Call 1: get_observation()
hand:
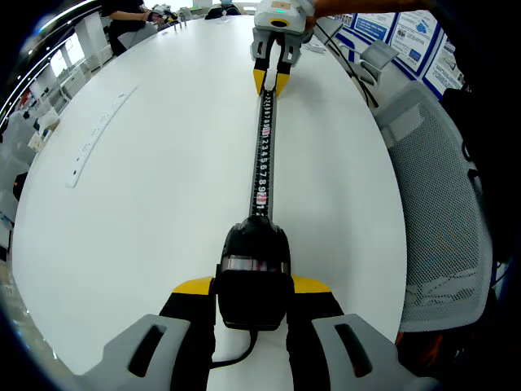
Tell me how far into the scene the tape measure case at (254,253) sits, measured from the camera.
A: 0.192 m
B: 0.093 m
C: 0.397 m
B
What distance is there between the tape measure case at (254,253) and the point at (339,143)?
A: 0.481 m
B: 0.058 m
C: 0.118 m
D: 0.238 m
D
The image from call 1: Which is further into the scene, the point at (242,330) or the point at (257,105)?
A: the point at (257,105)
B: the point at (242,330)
A
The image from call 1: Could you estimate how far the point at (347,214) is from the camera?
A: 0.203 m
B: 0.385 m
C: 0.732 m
A
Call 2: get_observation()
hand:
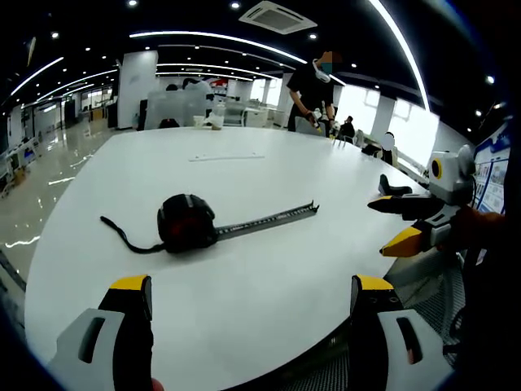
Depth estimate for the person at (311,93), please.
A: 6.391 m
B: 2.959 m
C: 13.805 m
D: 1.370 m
D
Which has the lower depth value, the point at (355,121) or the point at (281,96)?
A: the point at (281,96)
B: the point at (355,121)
B
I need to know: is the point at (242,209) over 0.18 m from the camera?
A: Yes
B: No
A
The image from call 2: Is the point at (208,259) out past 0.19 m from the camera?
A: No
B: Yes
B
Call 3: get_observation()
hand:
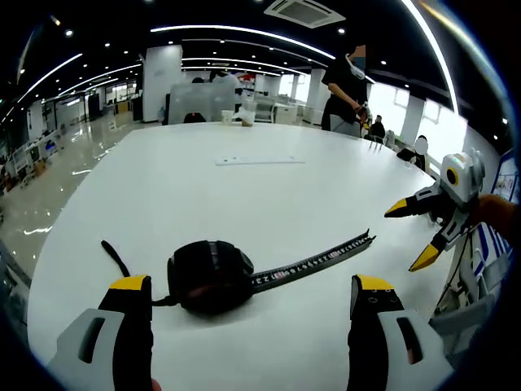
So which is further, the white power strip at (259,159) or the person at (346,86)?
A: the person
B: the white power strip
A
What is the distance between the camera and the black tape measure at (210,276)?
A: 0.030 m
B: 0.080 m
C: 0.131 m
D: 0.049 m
C
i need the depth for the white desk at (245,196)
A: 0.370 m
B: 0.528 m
A
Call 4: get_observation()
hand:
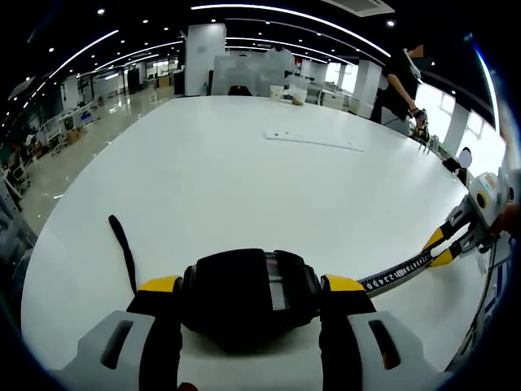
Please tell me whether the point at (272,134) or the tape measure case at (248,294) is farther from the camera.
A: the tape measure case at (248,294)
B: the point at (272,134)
B
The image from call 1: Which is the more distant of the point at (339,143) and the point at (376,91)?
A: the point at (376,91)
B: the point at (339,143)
A
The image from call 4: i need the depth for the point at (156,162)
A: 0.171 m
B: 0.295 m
B
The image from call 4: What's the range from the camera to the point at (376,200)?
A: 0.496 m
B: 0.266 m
B
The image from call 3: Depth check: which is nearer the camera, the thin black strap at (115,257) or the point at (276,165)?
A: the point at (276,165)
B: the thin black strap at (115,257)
B
